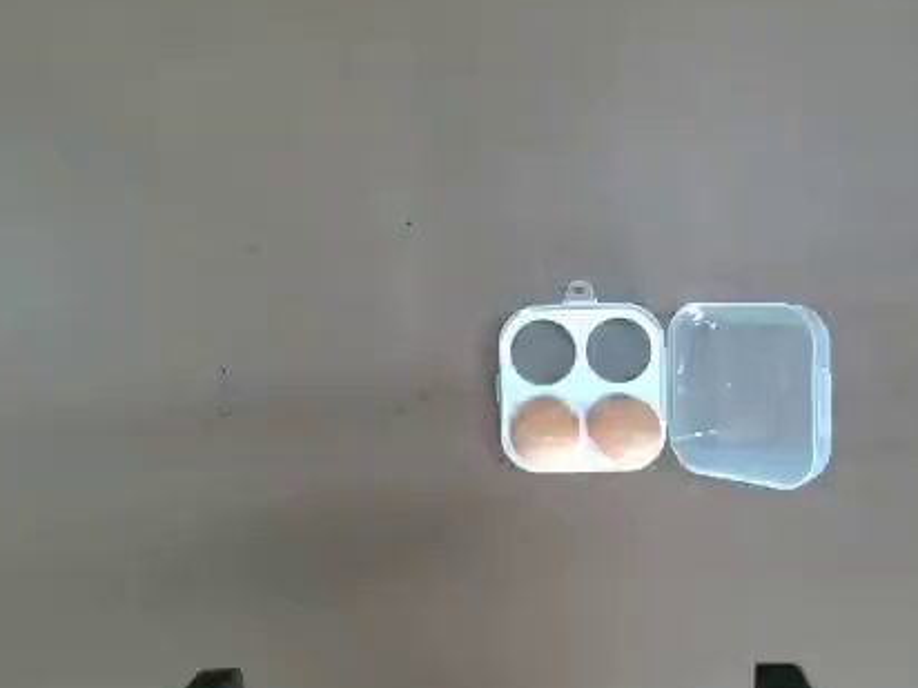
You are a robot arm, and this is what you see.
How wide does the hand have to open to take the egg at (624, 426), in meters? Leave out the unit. 0.049
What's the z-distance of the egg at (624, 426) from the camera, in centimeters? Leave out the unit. 52.3
